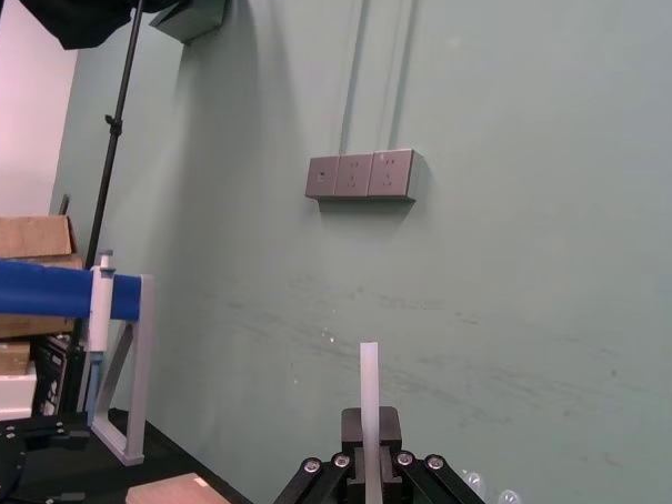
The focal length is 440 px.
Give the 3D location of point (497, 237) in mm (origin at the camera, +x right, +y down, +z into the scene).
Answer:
(257, -24, 694)

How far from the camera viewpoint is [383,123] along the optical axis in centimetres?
88.2

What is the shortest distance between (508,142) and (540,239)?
0.169 metres

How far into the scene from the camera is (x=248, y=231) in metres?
1.135

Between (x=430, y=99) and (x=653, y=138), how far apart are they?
1.219ft

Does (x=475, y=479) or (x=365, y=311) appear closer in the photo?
(x=475, y=479)

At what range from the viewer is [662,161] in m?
0.559

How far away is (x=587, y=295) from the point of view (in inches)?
23.43

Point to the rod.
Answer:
[369,404]

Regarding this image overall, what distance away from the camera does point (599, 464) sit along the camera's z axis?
1.822 feet

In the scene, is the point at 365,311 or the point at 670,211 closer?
the point at 670,211

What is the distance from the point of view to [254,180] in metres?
1.147

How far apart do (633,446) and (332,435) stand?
515 millimetres

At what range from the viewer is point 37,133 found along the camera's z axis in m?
2.292

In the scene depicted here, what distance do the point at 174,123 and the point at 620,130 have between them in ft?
4.346

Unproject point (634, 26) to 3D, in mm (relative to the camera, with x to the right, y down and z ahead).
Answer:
(415, -314, 604)

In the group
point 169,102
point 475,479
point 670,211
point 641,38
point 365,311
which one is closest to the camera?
point 475,479

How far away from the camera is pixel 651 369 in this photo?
53.4 cm
